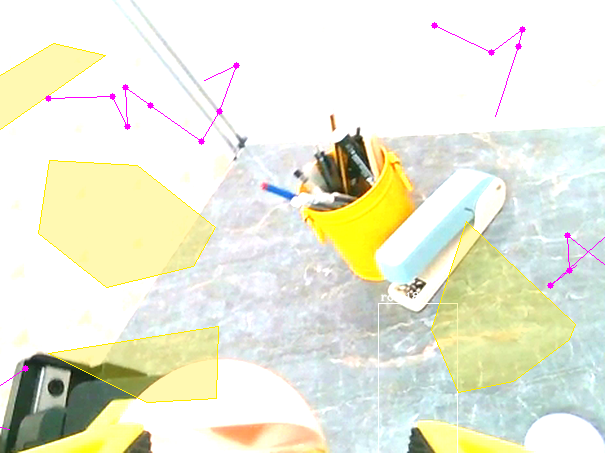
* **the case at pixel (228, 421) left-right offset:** 1.0 cm left
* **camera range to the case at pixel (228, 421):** 10.1 cm
